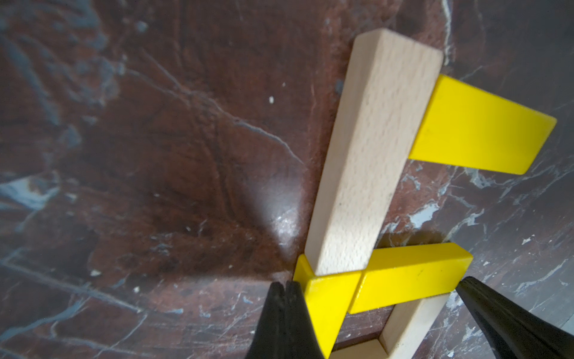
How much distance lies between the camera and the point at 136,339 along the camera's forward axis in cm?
9.1

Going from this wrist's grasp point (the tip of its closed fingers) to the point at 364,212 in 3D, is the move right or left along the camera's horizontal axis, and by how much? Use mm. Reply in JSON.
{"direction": "right", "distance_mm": 33}

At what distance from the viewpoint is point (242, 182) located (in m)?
0.078

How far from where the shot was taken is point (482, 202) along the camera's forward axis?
0.454 ft

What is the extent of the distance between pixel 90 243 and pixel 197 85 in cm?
6.4

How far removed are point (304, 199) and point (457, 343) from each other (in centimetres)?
30.2

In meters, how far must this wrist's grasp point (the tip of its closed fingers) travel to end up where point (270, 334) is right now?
0.032

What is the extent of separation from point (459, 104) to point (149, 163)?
0.376 ft

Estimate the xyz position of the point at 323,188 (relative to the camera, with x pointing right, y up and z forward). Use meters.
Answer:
(0.016, -0.004, 0.085)

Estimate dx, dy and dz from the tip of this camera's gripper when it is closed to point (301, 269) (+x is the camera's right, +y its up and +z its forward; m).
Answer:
(0.007, 0.009, 0.002)

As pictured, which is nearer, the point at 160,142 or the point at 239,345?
the point at 160,142

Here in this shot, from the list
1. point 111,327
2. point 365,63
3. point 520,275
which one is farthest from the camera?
point 520,275

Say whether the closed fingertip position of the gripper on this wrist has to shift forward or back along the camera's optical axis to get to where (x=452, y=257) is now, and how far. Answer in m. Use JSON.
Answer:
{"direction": "forward", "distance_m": 0.030}

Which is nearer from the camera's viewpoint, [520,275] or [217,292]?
[217,292]

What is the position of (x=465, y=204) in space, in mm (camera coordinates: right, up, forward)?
(119, -16, 133)

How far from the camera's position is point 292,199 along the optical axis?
3.48 inches

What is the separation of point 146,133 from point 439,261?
0.159 metres

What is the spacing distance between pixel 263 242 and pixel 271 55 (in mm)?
70

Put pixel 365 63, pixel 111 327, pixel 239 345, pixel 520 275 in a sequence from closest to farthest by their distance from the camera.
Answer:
pixel 365 63 → pixel 111 327 → pixel 239 345 → pixel 520 275

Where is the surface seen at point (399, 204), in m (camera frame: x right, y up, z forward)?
(0.064, -0.013, 0.112)

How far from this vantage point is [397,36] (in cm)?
6.1

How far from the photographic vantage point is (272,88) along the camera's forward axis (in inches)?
2.71

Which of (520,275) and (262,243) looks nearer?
(262,243)

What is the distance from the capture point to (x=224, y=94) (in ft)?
0.214

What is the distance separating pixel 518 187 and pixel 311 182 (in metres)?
0.169

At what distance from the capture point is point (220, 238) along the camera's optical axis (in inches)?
3.34

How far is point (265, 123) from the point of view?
7.3 cm
